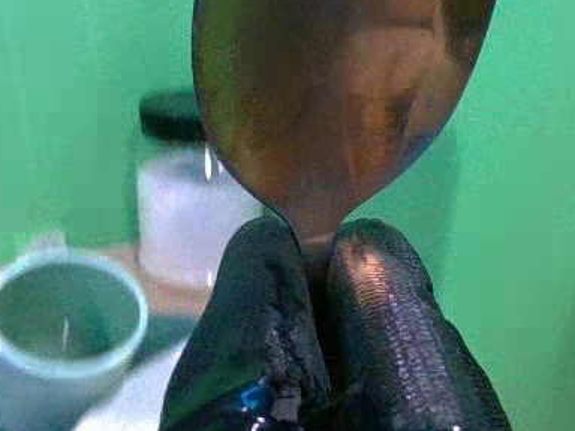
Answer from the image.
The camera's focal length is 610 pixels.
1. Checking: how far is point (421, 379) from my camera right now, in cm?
6.2 centimeters
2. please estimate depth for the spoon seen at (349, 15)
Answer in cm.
8.3 centimeters
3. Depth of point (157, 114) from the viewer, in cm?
43.2 centimeters
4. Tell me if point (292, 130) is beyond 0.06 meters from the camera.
yes
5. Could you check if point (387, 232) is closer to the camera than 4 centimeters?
no
